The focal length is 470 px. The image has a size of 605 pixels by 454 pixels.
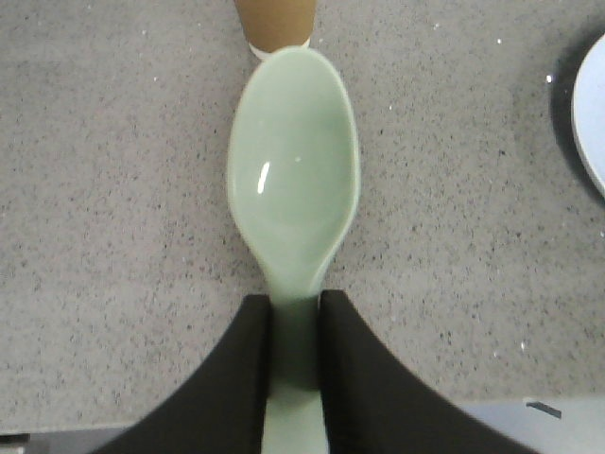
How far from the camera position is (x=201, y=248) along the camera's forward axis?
369 millimetres

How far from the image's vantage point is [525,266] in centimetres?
35.8

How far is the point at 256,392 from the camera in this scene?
7.8cm

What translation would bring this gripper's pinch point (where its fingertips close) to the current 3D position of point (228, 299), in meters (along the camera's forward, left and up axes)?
(0.234, 0.048, -0.041)

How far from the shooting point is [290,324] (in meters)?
0.11

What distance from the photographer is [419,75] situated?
1.367 feet

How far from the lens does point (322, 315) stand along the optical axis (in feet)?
0.34

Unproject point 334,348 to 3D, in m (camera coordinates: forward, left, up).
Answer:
(0.092, -0.008, -0.028)

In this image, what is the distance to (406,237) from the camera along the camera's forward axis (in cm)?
36.7

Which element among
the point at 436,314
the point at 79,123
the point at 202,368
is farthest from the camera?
the point at 79,123

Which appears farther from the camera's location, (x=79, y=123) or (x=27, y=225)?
(x=79, y=123)

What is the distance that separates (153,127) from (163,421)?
1.214 ft

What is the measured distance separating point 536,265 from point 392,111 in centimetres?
16.8

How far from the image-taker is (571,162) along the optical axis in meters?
0.39

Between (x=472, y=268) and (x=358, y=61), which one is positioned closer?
(x=472, y=268)

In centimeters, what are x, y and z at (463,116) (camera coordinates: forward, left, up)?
(40.1, -14.7, 7.6)

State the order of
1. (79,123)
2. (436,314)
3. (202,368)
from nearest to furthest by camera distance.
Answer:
1. (202,368)
2. (436,314)
3. (79,123)

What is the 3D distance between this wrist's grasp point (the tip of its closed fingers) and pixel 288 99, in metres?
0.08

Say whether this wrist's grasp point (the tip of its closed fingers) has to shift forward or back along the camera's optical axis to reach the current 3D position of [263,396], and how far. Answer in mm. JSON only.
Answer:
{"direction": "back", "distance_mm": 27}

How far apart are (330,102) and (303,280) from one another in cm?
6.9

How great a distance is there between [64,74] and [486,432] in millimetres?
460

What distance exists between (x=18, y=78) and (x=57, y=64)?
0.04 meters

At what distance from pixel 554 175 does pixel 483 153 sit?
2.26 inches

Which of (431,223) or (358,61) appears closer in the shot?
(431,223)

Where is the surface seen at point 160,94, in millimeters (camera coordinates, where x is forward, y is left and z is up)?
(420, 117, 100)

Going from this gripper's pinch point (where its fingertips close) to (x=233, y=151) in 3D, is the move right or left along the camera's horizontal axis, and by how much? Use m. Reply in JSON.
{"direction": "left", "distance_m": 0.020}

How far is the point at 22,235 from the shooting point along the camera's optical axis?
0.38 m
